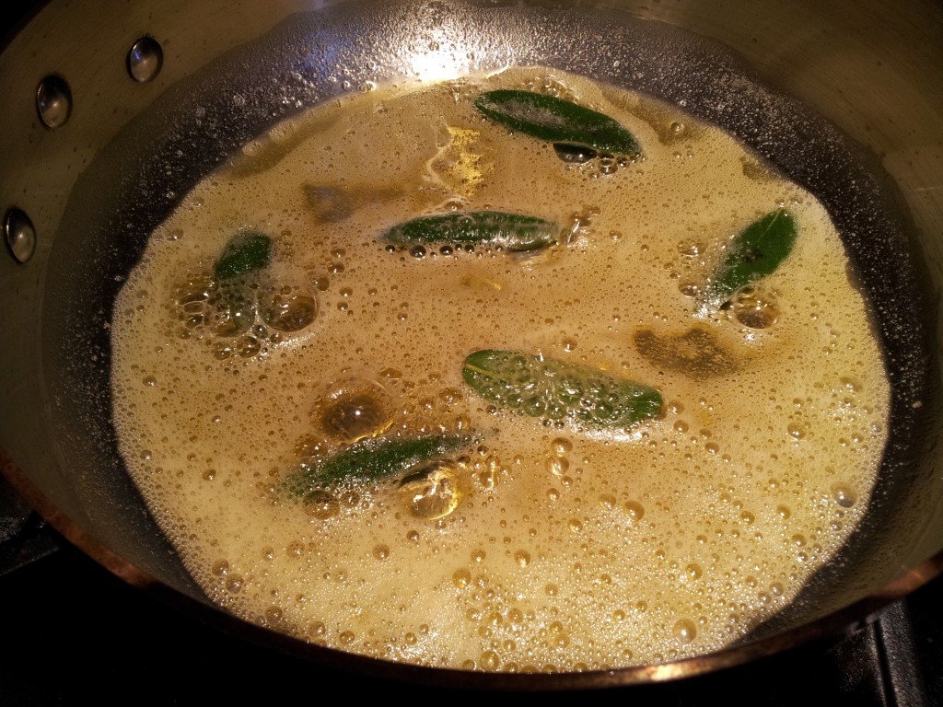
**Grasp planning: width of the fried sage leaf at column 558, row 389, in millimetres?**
15 millimetres

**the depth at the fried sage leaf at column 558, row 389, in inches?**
11.1 inches

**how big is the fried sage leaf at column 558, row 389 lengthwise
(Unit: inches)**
2.0 inches

